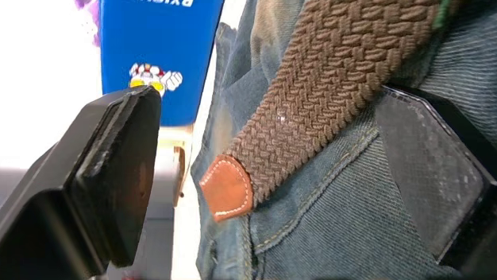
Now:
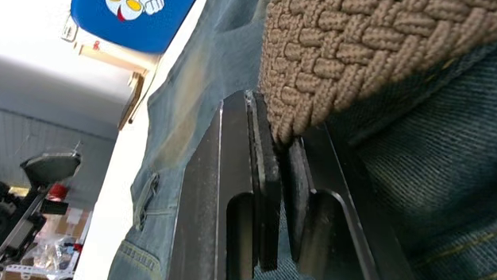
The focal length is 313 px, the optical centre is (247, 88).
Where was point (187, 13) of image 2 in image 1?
[205, 79]
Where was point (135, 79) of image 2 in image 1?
[177, 154]
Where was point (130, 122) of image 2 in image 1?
[182, 195]
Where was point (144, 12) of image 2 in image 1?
[166, 89]
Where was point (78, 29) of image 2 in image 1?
hidden
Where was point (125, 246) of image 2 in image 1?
out of view
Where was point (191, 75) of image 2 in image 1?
[218, 135]
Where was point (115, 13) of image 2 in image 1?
hidden
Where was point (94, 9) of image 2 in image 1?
hidden
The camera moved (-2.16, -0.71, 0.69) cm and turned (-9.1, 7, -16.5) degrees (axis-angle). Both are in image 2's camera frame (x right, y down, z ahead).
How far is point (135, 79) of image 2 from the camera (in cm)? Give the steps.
Same point in image 1: (177, 154)
Lens distortion: small
With the camera's turn undone = (177, 154) rotated by (9.1, -7, 16.5) degrees = (128, 77)
Parallax in x = 128 - 135 = -7 px, too small to triangulate
Estimated depth ≈ 87.5 cm
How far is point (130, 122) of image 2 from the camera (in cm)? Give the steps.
Same point in image 1: (182, 195)
Lens distortion: small
With the camera's turn undone = (182, 195) rotated by (9.1, -7, 16.5) degrees = (123, 117)
Parallax in x = 123 - 130 = -7 px, too small to triangulate
Estimated depth ≈ 81.2 cm
